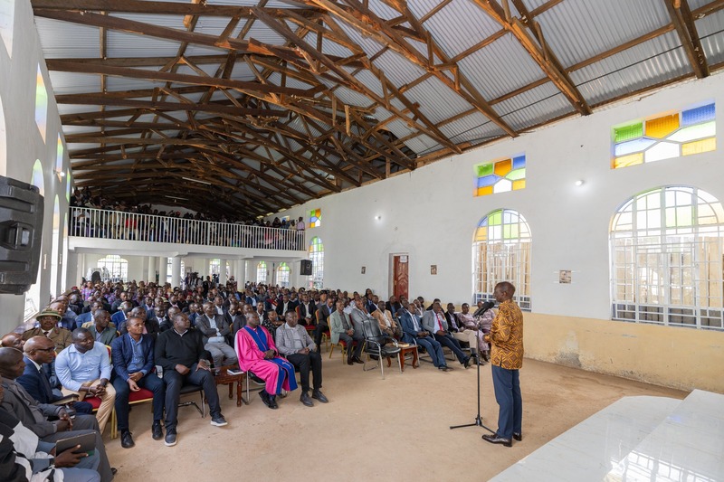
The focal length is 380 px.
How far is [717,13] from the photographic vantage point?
4684 mm

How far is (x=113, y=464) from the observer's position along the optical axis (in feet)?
9.67

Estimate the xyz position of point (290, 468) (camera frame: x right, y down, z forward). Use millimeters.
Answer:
(-549, 1741, 2908)

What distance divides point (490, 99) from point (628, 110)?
7.24ft

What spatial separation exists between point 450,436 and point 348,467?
3.53 ft

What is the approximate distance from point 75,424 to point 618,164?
24.8 ft

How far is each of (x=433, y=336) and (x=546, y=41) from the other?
4.92 metres

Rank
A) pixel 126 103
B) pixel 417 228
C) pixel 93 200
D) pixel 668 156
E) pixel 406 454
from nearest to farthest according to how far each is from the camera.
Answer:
1. pixel 406 454
2. pixel 668 156
3. pixel 126 103
4. pixel 417 228
5. pixel 93 200

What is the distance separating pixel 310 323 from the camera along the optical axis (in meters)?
7.70

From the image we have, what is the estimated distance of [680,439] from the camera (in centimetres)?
223

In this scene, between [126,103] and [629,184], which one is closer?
[629,184]

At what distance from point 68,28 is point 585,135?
8065 millimetres

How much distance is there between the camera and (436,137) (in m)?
8.41

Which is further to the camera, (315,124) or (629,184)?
(315,124)

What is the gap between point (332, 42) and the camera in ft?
23.5

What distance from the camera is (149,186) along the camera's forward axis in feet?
54.9

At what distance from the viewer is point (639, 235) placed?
5863mm

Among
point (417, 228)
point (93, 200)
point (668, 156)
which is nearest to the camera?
point (668, 156)

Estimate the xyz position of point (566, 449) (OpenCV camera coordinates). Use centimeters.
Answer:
(123, 125, 229)

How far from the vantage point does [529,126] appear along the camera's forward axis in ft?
24.2

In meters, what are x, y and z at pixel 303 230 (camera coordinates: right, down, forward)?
(-2.20, -0.41, 14.35)

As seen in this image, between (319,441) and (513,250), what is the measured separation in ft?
18.3

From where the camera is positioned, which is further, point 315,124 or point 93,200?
point 93,200
